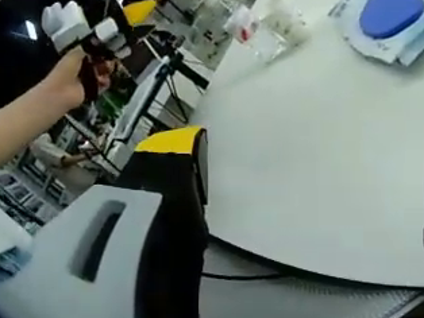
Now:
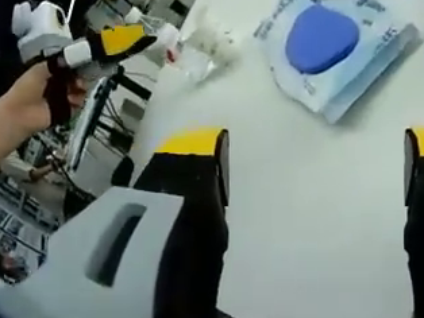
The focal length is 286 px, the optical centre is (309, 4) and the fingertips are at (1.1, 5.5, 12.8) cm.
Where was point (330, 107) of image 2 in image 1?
[403, 54]
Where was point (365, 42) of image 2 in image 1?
out of view
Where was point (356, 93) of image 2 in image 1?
[423, 44]
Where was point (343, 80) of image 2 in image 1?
[412, 36]
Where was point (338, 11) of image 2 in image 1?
out of view
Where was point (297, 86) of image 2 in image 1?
[372, 48]
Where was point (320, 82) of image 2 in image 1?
[392, 42]
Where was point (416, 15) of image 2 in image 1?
out of view
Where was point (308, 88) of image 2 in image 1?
[382, 47]
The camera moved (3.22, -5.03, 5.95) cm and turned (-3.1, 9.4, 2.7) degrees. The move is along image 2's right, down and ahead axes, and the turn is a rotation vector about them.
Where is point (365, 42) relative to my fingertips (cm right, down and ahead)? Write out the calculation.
Match in image 1: out of view, so can't triangulate
Depth ≈ 25.4 cm
Right of the camera = (x - centre x) * depth / focal length = (365 - 309) * 25.4 / 286 = 5.0 cm
Down from the camera = (y - centre y) * depth / focal length = (42 - 4) * 25.4 / 286 = 3.4 cm
From the fingertips = (right, down, depth) - fingertips = (5.0, 3.4, 25.4) - (1.1, 5.5, 12.8) = (3.9, -2.1, 12.6) cm
Between the fingers? no
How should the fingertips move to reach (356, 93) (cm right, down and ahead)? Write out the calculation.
Match in image 1: (423, 44)
Lens distortion: small
Corrected for the turn = (423, 44) rotated by (3.1, -9.4, -2.7) degrees = (372, 23)
Parallax in y = 23 - 93 = -70 px
Pixels from centre = 23 - 4 = 19 px
Depth = (focal length * move down - pixels from centre * move ahead) / parallax = (286 * (-5.03) - 19 * 5.95) / (-70) = (-1438.58 - 113.05) / (-70) = -1551.63 / (-70) = 22.2 cm
Right of the camera ≈ 3.8 cm
Down from the camera ≈ 7.2 cm
From the fingertips = (right, down, depth) - fingertips = (3.8, 7.2, 22.2) - (1.1, 5.5, 12.8) = (2.7, 1.7, 9.4) cm
Between the fingers? no
